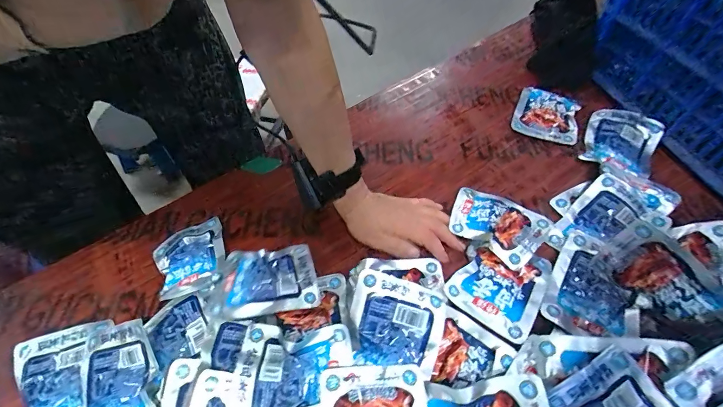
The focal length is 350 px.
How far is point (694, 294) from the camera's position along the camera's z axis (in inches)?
12.81

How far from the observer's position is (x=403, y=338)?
1.185 ft

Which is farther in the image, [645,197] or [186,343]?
[645,197]

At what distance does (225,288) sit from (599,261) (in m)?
0.445

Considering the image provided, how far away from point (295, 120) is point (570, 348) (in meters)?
0.352

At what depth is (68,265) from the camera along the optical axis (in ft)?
1.587

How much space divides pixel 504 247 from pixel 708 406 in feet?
0.709

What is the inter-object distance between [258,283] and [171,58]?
1.034 ft

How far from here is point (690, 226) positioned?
43.9 cm

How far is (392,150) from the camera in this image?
0.565 metres

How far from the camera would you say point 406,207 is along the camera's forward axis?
0.460 meters

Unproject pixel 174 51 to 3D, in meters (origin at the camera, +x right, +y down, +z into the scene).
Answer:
(-0.246, -0.200, 0.455)

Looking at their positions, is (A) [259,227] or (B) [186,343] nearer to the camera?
(B) [186,343]

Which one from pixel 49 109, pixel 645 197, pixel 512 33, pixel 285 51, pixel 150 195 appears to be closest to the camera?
pixel 285 51

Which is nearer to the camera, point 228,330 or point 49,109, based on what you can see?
point 228,330

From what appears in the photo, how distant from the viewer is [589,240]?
43.8cm

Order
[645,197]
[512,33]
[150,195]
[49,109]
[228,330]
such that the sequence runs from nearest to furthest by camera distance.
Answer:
[228,330], [49,109], [645,197], [512,33], [150,195]

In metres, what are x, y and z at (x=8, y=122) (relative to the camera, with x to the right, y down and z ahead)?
(-0.414, -0.095, 0.407)

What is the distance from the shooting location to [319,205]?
47.2 cm

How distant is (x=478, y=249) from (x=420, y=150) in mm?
193

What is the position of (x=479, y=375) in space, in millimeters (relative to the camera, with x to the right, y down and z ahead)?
(117, 169, 341)

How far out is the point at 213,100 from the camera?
1.705ft

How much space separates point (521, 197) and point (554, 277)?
0.433 feet
